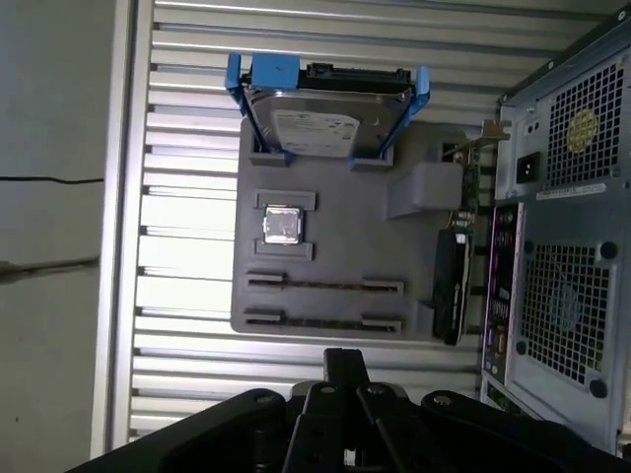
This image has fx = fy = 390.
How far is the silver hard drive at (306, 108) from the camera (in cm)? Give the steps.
Real size ≈ 11.1 cm
Edge pixels: (238, 102), (410, 118)
Size in the image = √((410 - 238)² + (118 - 102)²) = 173 px
Distance from the camera = focal length × real size / size in the image = 390 × 11.1 / 173 = 25.0 cm
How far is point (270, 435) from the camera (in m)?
0.102
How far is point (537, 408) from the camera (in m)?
0.285
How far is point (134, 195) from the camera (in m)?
0.374
